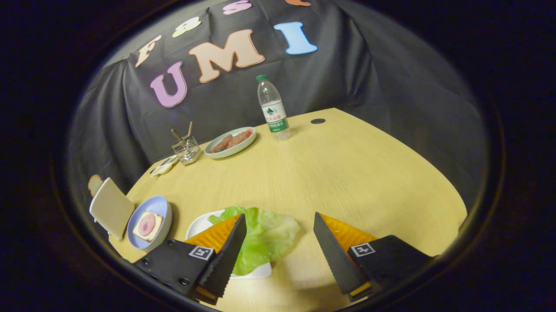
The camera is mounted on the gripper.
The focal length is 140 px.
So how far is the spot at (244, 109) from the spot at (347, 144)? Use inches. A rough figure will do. 24
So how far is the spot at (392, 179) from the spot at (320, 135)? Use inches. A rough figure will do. 11
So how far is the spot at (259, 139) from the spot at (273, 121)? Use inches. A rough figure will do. 5
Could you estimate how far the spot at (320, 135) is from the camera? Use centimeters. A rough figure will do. 42
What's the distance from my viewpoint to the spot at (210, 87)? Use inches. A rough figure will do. 24
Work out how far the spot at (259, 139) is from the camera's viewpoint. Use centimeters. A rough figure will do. 52
